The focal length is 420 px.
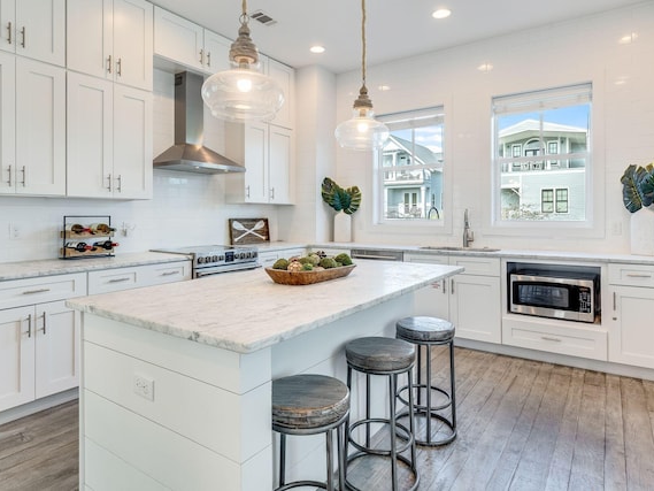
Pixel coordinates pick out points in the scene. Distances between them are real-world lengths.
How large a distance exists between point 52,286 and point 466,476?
272 cm

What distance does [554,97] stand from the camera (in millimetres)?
4161

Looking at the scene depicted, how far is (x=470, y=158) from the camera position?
4.56 metres

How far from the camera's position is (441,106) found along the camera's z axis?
4.80 meters

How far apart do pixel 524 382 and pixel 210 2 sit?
13.4ft

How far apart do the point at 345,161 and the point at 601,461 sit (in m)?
4.14

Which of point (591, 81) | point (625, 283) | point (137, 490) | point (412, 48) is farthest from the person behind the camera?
point (412, 48)

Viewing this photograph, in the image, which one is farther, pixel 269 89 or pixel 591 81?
pixel 591 81

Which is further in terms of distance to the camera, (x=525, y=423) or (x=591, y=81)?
(x=591, y=81)

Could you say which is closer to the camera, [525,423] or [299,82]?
[525,423]

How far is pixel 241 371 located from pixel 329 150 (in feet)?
14.7

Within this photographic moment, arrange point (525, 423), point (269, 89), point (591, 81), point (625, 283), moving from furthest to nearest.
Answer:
point (591, 81)
point (625, 283)
point (525, 423)
point (269, 89)

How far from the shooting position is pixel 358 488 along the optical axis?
6.46 ft

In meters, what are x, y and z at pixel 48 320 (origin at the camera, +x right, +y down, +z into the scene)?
(-1.82, 0.49, 2.75)

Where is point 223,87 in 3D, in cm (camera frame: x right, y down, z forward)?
(-48, -73, 196)

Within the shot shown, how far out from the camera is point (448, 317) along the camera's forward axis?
4139mm

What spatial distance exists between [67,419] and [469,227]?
3935 millimetres

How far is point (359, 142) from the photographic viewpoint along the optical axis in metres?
2.76

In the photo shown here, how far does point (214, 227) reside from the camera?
4767mm

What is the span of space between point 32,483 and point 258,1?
373 centimetres

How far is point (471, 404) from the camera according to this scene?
285 centimetres

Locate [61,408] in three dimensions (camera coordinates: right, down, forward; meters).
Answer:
(-1.79, 1.10, 2.83)

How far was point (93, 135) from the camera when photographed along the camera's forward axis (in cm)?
327
